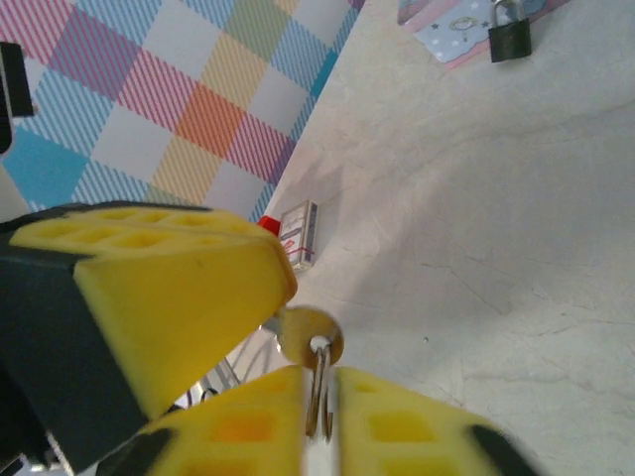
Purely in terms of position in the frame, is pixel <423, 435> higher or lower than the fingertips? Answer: lower
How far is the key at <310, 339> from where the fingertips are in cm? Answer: 1.1 cm
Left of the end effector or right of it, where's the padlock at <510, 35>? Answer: right
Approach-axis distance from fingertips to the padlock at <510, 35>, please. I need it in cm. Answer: 29.2 cm
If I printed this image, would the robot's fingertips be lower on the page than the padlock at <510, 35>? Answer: yes
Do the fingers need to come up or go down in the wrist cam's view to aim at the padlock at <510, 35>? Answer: up
